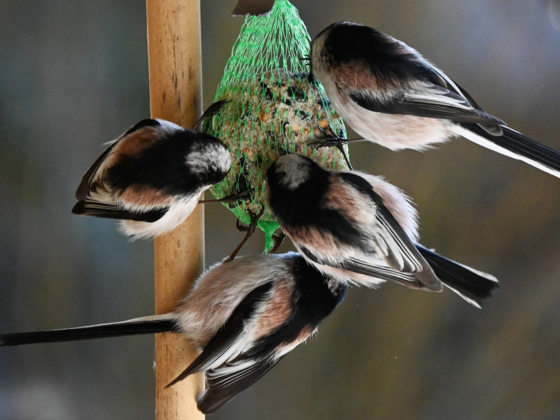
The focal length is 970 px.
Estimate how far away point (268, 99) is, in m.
0.396
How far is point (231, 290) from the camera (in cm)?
39.0
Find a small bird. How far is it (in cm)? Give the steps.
Location: (229, 320)
Opposite edges: (0, 344), (343, 298)
Apparent size = sqrt((343 - 0)^2 + (344 - 298)^2) = 346 px
Real size ≈ 13.9 cm
Distance from the camera = focal length * real size / apparent size = 970 * 13.9 / 346 = 39.0 cm
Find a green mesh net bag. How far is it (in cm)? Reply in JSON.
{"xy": [269, 111], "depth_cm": 39.4}
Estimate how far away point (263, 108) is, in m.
0.395
